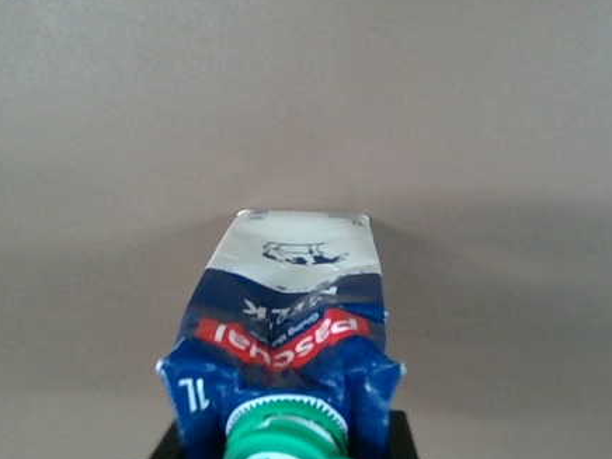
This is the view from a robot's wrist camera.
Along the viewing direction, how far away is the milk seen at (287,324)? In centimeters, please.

14.9 centimeters.

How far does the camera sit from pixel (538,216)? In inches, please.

12.0 inches.

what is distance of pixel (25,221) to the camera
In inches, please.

12.6 inches.

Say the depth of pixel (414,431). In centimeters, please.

33.8 centimeters.

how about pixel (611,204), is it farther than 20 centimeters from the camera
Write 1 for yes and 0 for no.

1

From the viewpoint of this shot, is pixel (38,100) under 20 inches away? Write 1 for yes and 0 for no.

1

